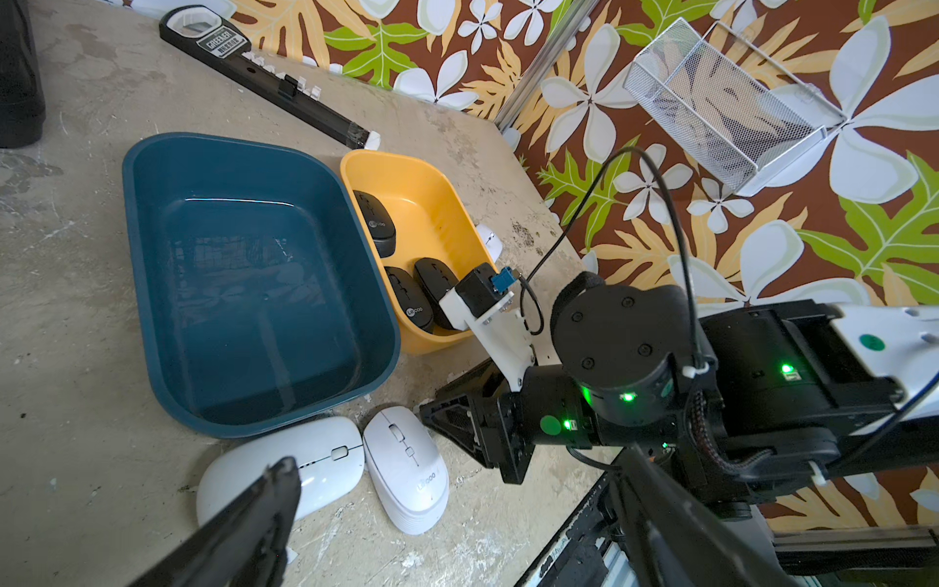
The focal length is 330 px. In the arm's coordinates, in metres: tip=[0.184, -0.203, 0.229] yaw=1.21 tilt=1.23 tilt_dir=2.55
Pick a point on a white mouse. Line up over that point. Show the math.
White mouse: at (324, 457)
Spot straight below the gripper: (298, 538)
Gap right in the image ≈ 0.000 m
Gap up in the image ≈ 0.046 m
Image right, in the arm's axes = (cos(yaw), sin(yaw)) = (cos(1.21), sin(1.21)) = (0.353, 0.936)
Image up, in the arm's axes = (-sin(yaw), cos(yaw)) = (-0.936, 0.353)
Move = gap right · image right + gap up · image up = 0.000 · (0.353, 0.936) + 0.046 · (-0.936, 0.353) = (-0.043, 0.016) m
Goal = tip + move = (0.184, -0.203) + (-0.043, 0.016) = (0.141, -0.187) m
Distance to move = √((-0.043)² + 0.016²) = 0.046 m
Lined up already (within 0.02 m)? 0.046 ≥ 0.02, so no
